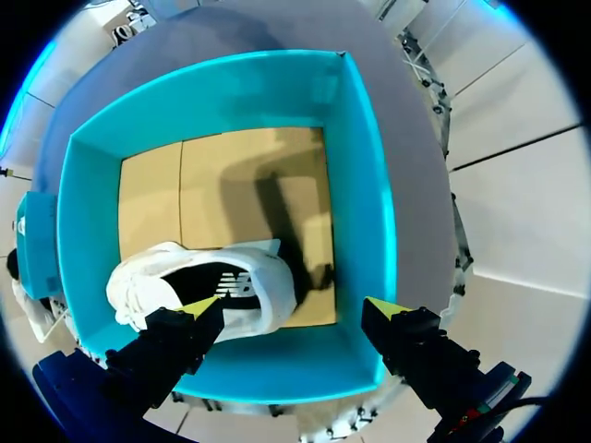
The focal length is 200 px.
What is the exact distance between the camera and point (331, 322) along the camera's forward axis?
245mm

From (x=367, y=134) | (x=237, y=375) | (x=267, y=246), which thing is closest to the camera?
(x=367, y=134)

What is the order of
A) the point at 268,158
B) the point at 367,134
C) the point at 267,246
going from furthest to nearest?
the point at 268,158 → the point at 267,246 → the point at 367,134

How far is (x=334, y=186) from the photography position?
22.8cm

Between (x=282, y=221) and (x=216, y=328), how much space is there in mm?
170

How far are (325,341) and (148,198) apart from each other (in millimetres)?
324

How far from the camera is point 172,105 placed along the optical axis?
0.520 ft

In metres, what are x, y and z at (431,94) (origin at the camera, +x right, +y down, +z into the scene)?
(1.186, -1.132, 1.071)

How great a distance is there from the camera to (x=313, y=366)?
15.3 cm

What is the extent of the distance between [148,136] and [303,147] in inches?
9.12

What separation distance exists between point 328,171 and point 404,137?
0.16 meters

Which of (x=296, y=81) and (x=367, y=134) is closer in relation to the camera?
(x=367, y=134)

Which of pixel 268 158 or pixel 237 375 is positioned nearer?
pixel 237 375

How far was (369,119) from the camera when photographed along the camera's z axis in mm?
118

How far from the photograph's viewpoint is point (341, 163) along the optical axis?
19.3 cm

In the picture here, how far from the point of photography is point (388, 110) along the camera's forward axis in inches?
10.49

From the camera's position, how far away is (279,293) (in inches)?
5.55

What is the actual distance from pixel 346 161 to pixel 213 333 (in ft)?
0.58

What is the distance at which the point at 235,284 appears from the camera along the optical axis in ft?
0.66

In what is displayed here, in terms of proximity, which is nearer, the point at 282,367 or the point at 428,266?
the point at 282,367

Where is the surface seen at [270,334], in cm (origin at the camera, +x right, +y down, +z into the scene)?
(-3.2, 14.4, 22.9)

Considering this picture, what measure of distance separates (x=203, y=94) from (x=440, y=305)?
47.1 centimetres

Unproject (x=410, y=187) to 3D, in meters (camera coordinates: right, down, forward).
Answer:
(0.182, -0.060, 0.263)
